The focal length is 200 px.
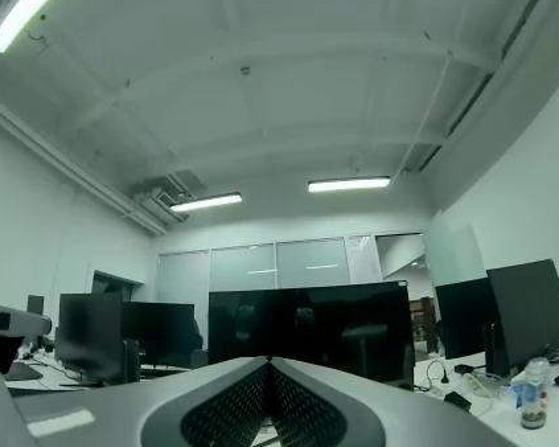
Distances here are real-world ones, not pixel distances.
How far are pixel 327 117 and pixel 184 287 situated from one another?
3.539m

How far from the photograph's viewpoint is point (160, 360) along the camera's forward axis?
855mm

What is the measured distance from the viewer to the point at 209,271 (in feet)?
10.685

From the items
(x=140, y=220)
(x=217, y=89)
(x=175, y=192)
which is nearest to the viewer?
(x=217, y=89)

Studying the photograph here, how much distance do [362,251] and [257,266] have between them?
5.672ft

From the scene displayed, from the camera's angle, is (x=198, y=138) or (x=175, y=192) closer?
(x=198, y=138)

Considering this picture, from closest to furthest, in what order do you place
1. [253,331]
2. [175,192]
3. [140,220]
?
1. [253,331]
2. [140,220]
3. [175,192]

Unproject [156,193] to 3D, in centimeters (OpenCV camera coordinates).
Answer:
(-201.9, -55.4, 303.7)

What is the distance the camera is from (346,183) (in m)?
2.667

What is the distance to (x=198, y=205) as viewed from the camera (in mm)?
2933

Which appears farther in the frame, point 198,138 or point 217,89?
point 198,138

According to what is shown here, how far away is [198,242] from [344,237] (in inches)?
101.52

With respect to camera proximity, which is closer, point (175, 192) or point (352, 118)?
point (352, 118)

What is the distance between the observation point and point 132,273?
3052 mm

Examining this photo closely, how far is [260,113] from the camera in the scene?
2.577 m

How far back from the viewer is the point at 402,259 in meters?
2.986

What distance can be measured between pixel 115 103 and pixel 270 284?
10.082 feet

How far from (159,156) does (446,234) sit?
4.416 metres

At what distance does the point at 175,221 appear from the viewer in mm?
3778

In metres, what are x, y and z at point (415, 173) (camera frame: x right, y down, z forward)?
(2.656, -1.060, 3.565)

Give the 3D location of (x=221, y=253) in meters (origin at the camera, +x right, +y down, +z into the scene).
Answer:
(-1.018, 0.501, 3.376)

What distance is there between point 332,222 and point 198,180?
2.585 metres

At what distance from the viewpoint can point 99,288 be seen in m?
2.464
